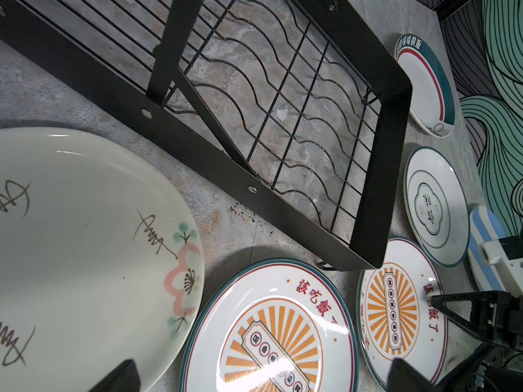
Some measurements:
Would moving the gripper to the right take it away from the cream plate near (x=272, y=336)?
No.
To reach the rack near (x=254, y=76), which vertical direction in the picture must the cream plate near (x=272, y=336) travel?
Up.
